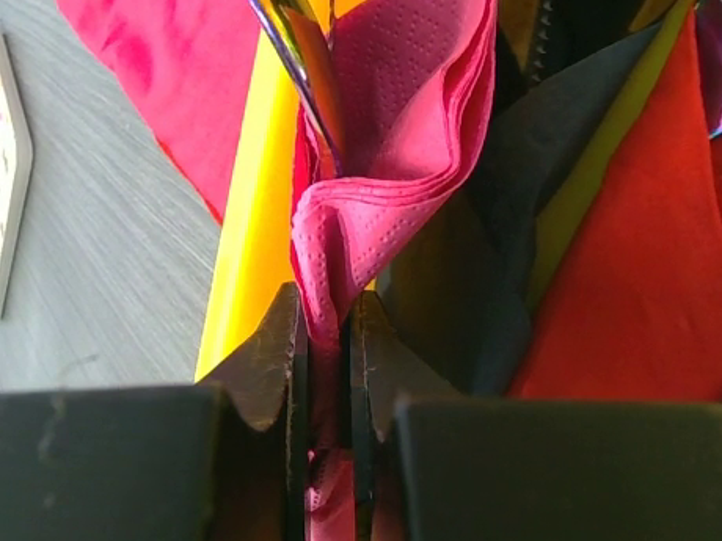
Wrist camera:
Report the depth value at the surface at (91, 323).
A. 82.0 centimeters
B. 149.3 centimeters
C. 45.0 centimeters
C.
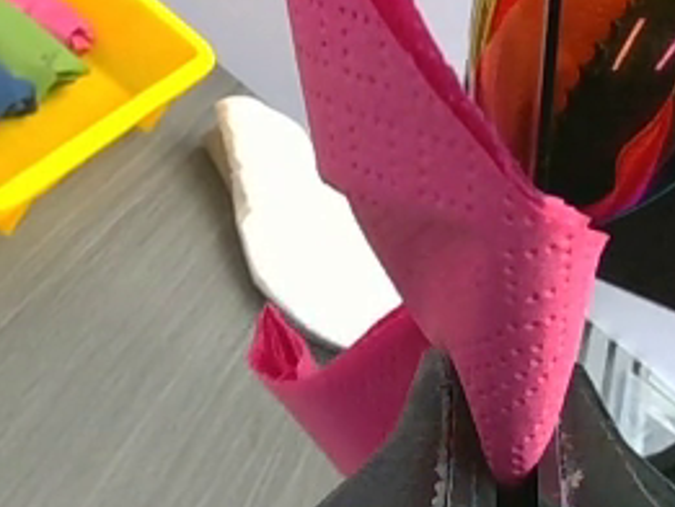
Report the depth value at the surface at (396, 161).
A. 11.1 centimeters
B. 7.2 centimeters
A.
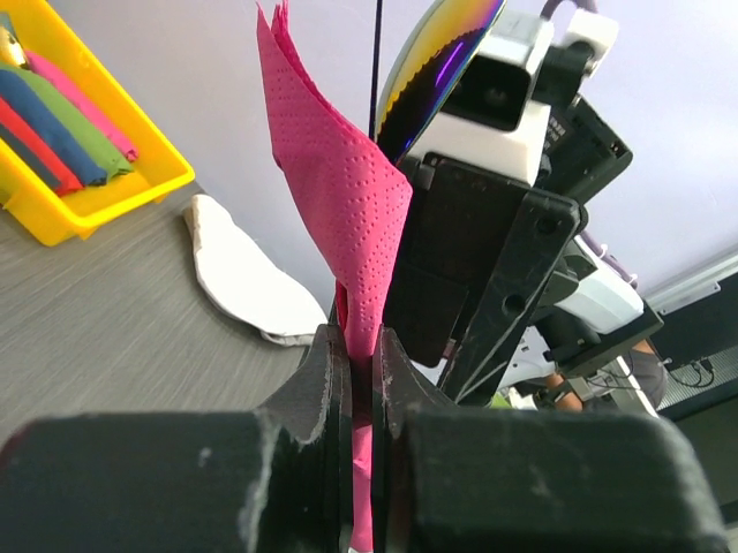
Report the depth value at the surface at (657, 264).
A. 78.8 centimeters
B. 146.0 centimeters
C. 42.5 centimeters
A.
